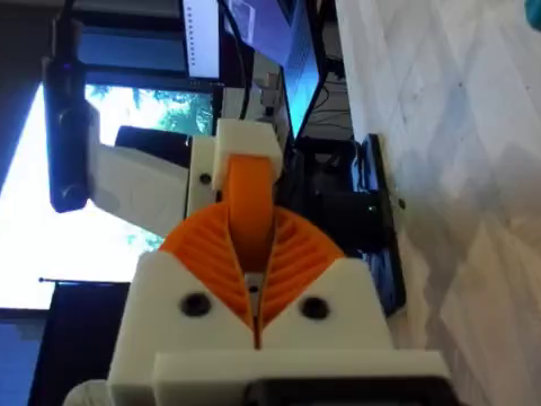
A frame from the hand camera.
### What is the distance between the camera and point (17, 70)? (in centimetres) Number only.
313.5

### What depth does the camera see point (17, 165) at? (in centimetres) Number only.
282.1

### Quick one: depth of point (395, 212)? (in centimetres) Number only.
41.8

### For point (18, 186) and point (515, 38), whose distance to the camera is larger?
point (18, 186)

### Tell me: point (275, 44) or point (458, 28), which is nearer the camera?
point (458, 28)

